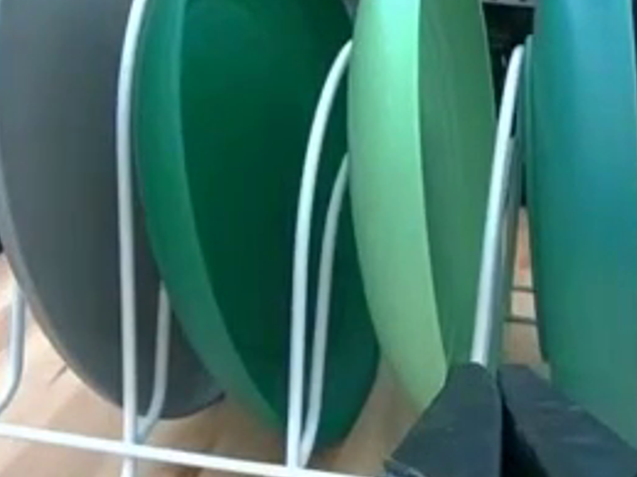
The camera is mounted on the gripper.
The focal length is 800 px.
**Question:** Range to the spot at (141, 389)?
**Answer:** The spot at (141, 389) is at a depth of 0.349 m.

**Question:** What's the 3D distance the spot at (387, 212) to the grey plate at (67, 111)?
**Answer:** The spot at (387, 212) and the grey plate at (67, 111) are 0.142 m apart.

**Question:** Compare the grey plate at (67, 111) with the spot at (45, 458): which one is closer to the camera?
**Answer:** Of the grey plate at (67, 111) and the spot at (45, 458), the lower depth value goes to the grey plate at (67, 111).

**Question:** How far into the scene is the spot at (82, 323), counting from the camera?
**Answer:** The spot at (82, 323) lies at roughly 0.331 m from the camera.

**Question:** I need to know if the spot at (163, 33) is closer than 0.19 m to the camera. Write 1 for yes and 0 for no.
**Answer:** 0

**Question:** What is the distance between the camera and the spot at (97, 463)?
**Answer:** The estimated depth of the spot at (97, 463) from the camera is 0.388 m.

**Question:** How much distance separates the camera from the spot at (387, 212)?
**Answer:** The camera is separated from the spot at (387, 212) by 0.275 m.

